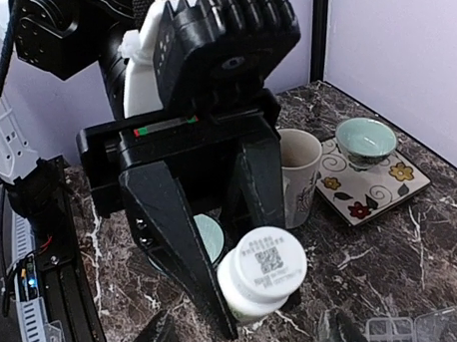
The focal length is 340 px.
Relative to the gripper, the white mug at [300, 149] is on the right.
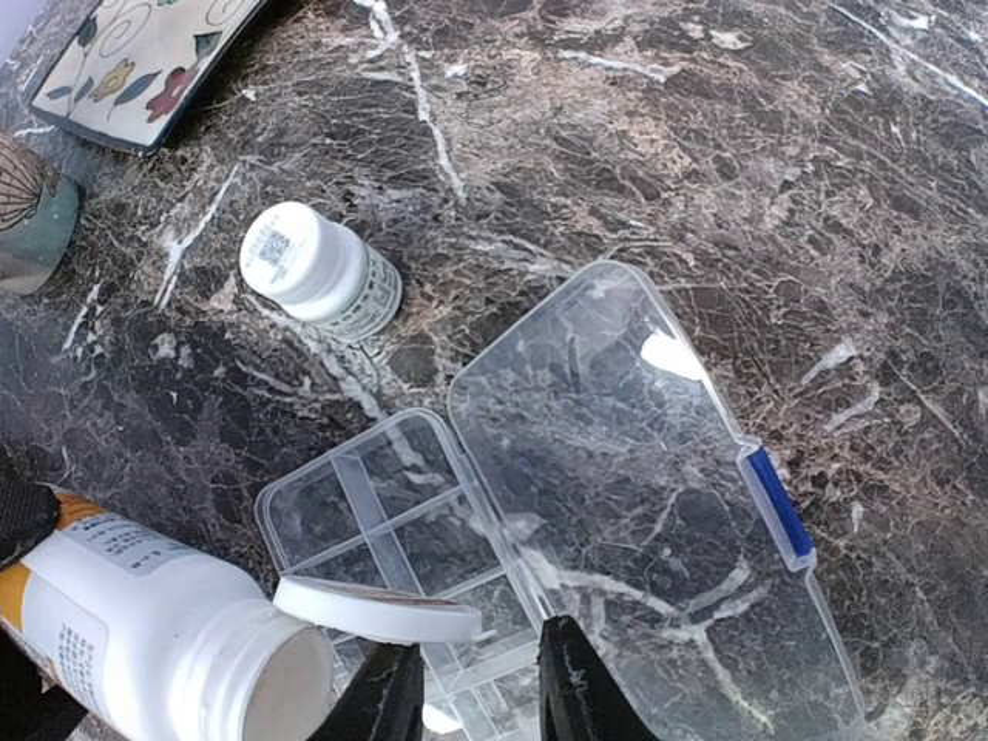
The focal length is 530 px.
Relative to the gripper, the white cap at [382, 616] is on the left.
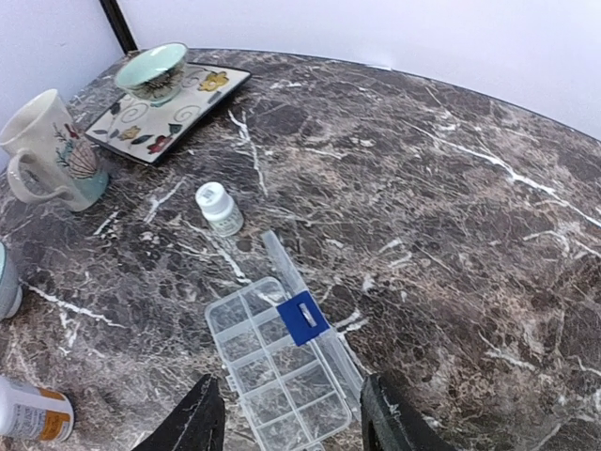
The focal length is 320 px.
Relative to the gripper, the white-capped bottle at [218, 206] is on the left.
